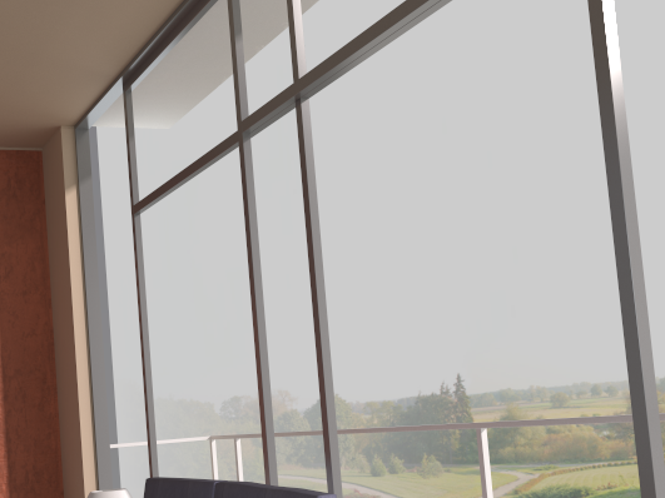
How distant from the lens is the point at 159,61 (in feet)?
19.3

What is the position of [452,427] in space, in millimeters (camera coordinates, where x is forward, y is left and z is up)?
(4686, -506, -754)

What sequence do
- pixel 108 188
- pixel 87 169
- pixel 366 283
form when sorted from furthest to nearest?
pixel 108 188 → pixel 366 283 → pixel 87 169

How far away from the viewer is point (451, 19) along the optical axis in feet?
79.5

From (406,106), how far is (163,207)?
5.87 metres

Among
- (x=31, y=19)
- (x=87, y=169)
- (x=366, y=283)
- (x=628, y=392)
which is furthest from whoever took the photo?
(x=366, y=283)

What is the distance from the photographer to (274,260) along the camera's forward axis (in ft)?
80.1

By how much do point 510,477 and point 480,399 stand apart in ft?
5.54

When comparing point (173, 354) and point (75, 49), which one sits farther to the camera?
point (173, 354)

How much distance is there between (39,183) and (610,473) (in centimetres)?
1726

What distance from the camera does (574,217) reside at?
75.8 feet

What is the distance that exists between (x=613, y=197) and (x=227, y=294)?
2210 cm

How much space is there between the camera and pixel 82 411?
6.89 meters

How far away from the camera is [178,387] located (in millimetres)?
24537

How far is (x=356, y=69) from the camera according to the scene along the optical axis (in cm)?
2455

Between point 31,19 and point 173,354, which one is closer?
point 31,19

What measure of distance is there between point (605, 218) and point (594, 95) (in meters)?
2.54

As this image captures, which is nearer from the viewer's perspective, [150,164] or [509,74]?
[509,74]

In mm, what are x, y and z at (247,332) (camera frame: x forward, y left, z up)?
(24343, 1877, -1835)

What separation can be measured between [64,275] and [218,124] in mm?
18213

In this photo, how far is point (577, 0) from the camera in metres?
23.7

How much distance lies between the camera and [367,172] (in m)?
24.2

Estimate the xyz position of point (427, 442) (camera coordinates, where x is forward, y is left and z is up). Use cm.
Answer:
(2317, -199, -405)
